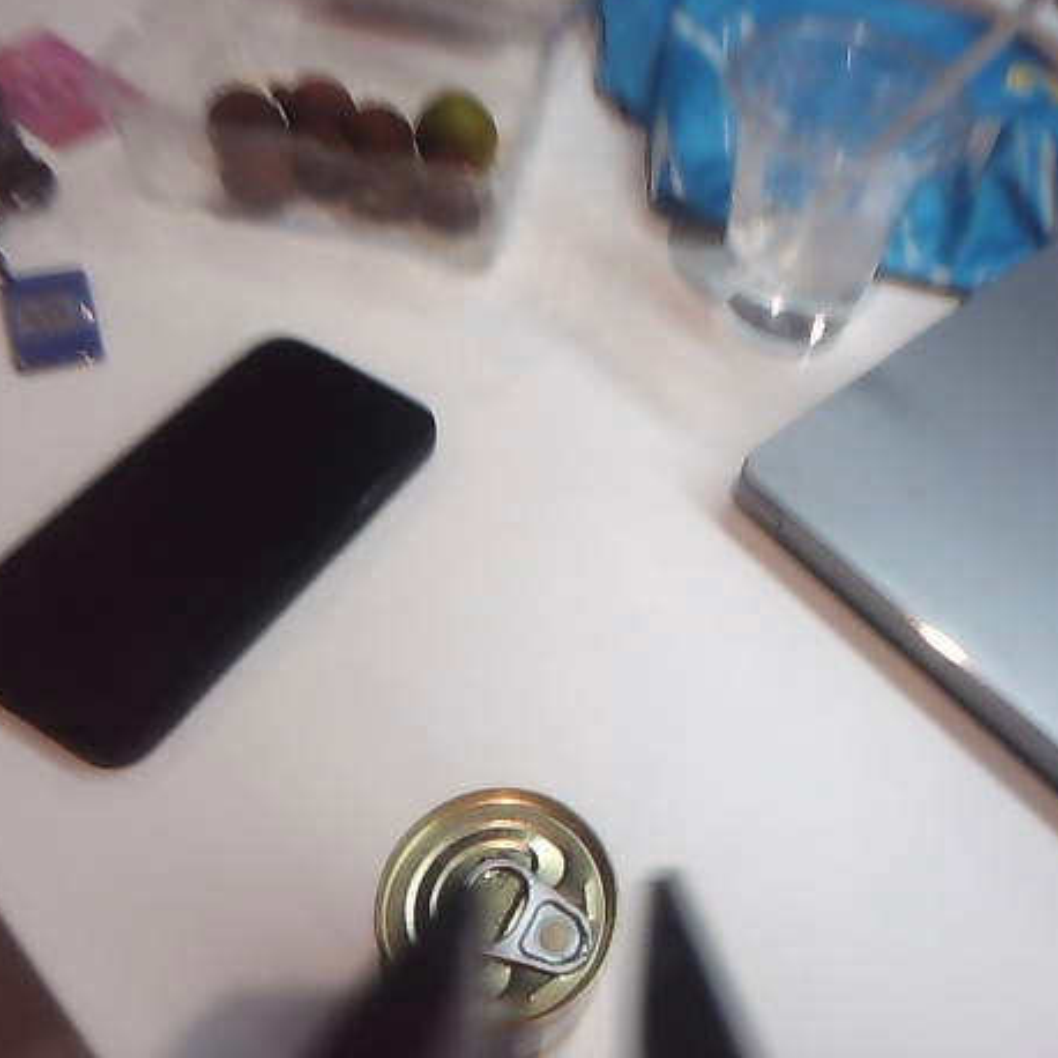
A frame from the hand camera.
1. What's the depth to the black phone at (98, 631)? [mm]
326 mm
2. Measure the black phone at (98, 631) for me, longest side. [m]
0.160 m
